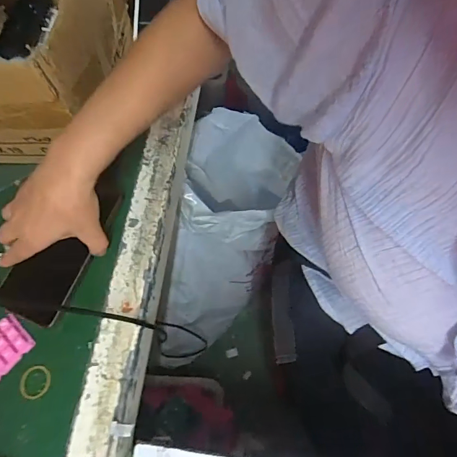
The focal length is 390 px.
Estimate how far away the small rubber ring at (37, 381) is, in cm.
39.6
